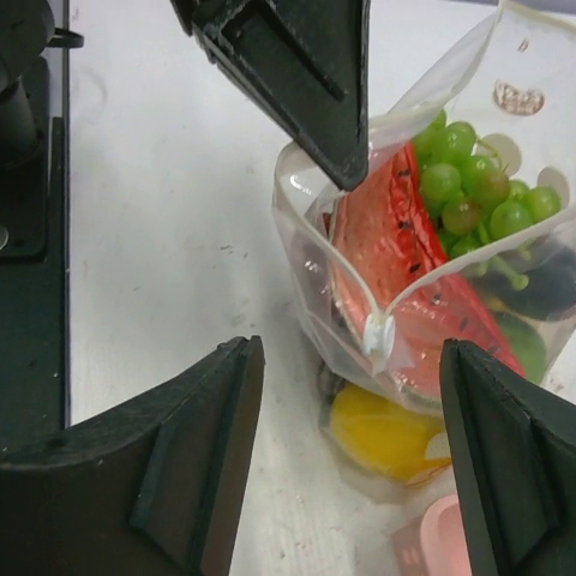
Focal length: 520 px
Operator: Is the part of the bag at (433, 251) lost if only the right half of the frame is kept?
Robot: no
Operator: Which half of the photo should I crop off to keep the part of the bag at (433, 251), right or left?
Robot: left
